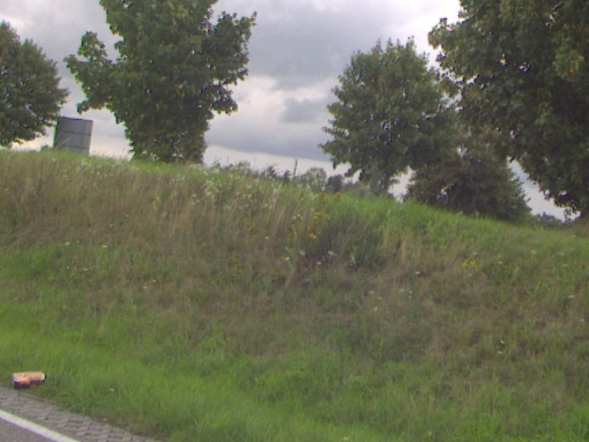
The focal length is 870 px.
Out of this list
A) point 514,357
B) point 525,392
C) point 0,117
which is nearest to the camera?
point 525,392

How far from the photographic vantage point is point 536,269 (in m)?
8.53

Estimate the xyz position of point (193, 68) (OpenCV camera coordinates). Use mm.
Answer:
(-2319, -3416, 20340)

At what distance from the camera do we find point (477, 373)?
7305 mm

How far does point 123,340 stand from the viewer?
890 centimetres

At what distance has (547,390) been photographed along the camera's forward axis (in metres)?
6.85

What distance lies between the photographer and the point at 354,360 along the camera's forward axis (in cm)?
791

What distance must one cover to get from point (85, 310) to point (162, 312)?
85 cm

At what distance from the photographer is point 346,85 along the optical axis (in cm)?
4323

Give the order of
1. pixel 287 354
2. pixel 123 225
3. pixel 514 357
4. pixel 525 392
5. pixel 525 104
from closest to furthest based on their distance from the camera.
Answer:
pixel 525 392, pixel 514 357, pixel 287 354, pixel 123 225, pixel 525 104

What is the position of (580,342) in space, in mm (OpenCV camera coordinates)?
(2429, 993, 7271)

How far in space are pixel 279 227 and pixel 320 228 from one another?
34.5 inches

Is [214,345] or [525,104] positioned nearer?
[214,345]

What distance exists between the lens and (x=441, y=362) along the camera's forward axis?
763 centimetres

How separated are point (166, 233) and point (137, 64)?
34.3 ft

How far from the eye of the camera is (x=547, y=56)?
56.8 feet

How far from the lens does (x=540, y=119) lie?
17.1 meters

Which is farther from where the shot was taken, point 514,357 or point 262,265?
point 262,265

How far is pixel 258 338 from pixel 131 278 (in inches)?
101

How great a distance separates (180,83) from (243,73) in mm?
2095

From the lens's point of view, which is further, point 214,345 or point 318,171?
point 318,171

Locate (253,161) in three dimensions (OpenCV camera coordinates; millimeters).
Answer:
(-554, -790, 12151)

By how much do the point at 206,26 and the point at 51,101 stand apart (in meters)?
43.4
